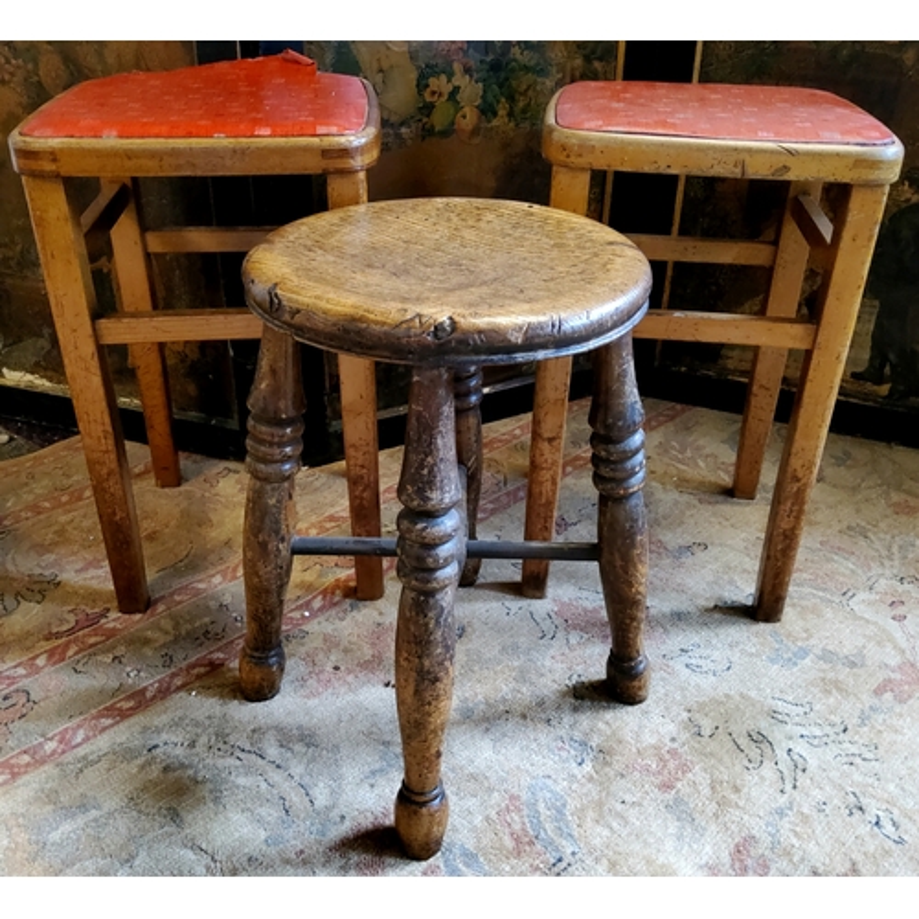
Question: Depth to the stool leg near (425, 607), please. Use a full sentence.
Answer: The estimated depth of the stool leg near (425, 607) from the camera is 1.08 meters.

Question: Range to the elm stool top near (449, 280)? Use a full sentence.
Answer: Relative to the camera, the elm stool top near (449, 280) sits at a depth of 1.05 meters.

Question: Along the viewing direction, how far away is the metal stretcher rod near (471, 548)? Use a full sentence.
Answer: From the viewpoint of this photo, the metal stretcher rod near (471, 548) is 1.27 meters away.

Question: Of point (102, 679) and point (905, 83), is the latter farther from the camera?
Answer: yes

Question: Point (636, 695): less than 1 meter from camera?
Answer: no

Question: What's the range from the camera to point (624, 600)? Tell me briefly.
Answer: Point (624, 600) lies at roughly 1.27 meters from the camera.

